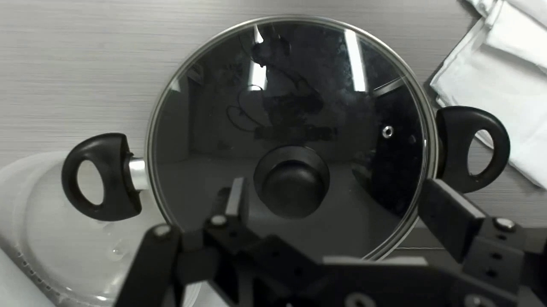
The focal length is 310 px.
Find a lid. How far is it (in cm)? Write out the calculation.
Pixel: (293, 111)
Opposite edges: (158, 102), (434, 164)
Size in pixels = sqrt((434 - 158)^2 + (164 - 102)^2) = 283 px
Actual size: about 22.8 cm
Distance from the camera = focal length * actual size / size in pixels = 310 * 22.8 / 283 = 25.0 cm
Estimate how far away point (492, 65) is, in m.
0.341
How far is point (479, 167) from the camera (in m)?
0.384
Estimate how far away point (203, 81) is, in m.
0.250
